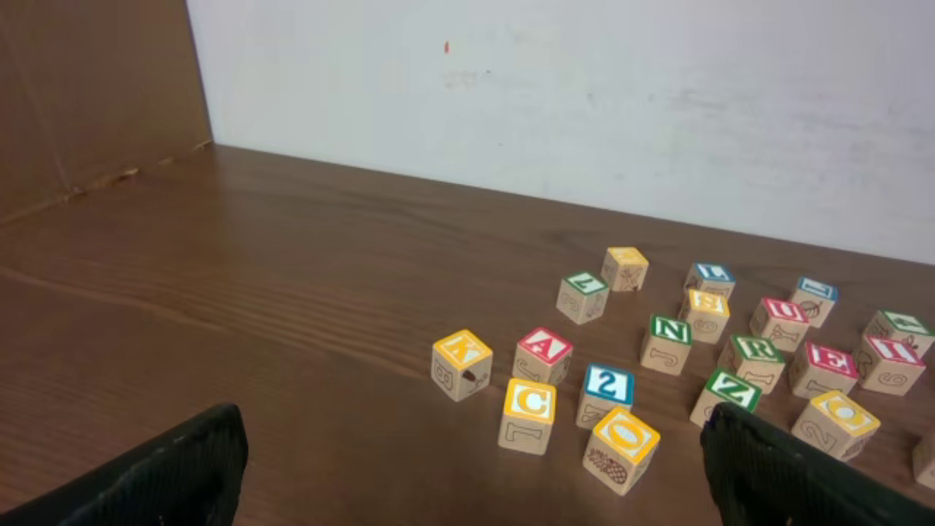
Suppose a leash fixed at the camera lets a toy go as far as the block seen at (624, 439) at most. Could the toy get to the yellow-faced cube seen at (624, 269)?
no
If this scene were split into depth-ordered layers for compositing, would the layer for the yellow-faced cube seen at (624, 269) sit above the layer for the block seen at (624, 439)?
no
If this photo were mirrored left to right, would the block seen at (624, 439) end up on the right half?
no
Moving your eyes upward from the bottom of the picture, which do you hit first: the block seen at (624, 439) or the yellow-faced cube seen at (624, 269)?
the block
